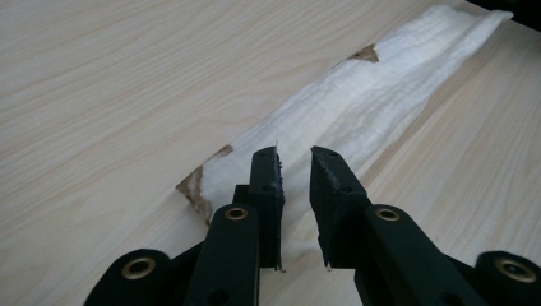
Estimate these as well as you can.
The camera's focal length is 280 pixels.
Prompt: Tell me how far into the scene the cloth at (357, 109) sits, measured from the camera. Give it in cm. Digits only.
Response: 19.0

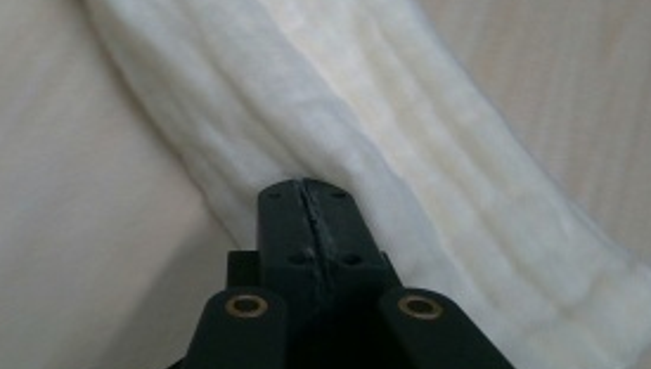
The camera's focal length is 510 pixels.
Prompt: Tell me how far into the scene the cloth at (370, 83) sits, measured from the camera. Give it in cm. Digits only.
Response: 11.4

